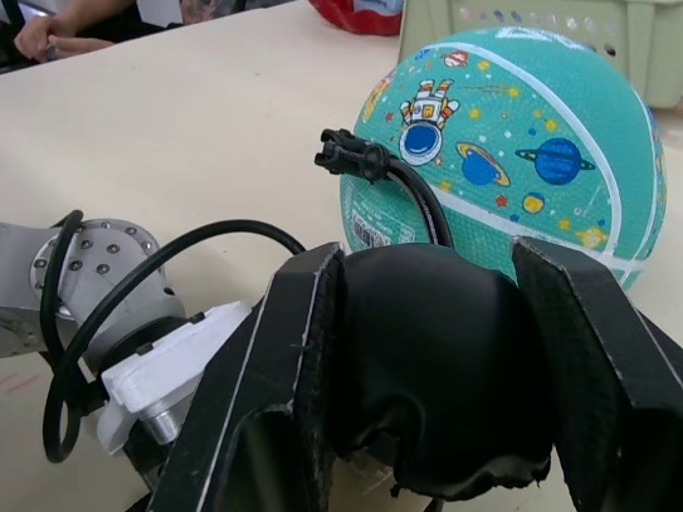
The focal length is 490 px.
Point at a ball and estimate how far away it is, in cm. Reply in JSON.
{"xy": [532, 141], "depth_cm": 20.7}
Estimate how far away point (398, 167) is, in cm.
19.6
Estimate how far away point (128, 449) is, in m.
0.177
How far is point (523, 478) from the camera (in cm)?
7.4
